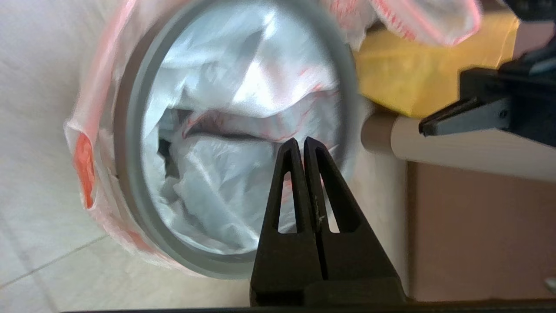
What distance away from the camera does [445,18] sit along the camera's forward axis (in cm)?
52.4

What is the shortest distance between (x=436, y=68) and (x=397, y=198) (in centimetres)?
64.7

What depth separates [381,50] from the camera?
69.8 centimetres

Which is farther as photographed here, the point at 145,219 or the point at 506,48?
the point at 506,48

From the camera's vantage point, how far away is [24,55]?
0.34m

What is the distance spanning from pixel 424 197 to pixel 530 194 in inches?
13.33

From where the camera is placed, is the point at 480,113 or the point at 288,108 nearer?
the point at 480,113

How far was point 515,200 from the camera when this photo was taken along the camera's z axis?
3.082 feet

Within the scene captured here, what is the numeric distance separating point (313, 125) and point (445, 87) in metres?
0.51

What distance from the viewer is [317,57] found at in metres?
0.28

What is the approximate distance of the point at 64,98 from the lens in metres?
0.37

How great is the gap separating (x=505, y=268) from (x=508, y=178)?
34.9cm

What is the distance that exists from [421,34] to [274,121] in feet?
1.30

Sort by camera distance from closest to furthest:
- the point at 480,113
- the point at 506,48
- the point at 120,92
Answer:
the point at 120,92 < the point at 480,113 < the point at 506,48

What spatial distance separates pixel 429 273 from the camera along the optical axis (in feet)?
4.13

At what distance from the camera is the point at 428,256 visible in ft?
4.07

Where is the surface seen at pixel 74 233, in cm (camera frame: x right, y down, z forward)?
(-29.3, 10.5, 40.1)

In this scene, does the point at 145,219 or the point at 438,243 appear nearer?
the point at 145,219

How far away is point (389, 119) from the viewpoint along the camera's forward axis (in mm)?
827

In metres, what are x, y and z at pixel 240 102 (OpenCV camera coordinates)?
(-0.035, -0.053, 0.257)

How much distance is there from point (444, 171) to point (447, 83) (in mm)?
530

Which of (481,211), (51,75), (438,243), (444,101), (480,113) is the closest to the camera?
(480,113)

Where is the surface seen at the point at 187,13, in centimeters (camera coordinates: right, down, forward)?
(-5.3, -8.5, 16.3)
